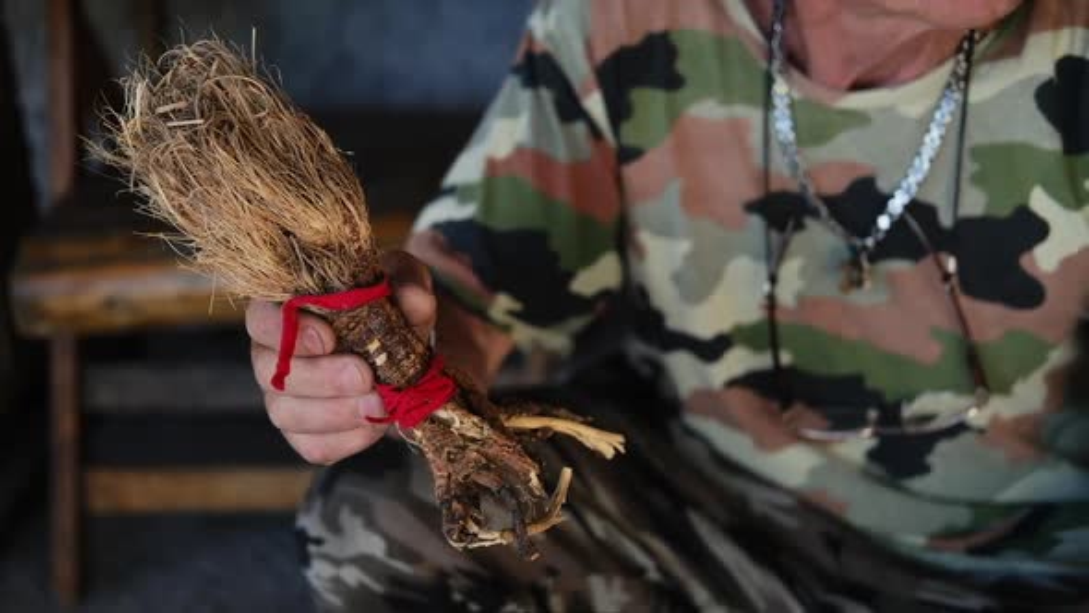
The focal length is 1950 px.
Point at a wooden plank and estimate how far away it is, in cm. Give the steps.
Pixel: (126, 287)
Edges: (11, 301), (403, 239)
Apparent size = sqrt((403 - 11)^2 + (301 - 239)^2) = 397 px
Real size ≈ 36.0 cm
Distance = focal length * real size / apparent size = 1950 * 36.0 / 397 = 176.8 cm
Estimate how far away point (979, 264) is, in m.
1.339
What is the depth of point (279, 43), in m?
2.335
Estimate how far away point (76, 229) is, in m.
1.804
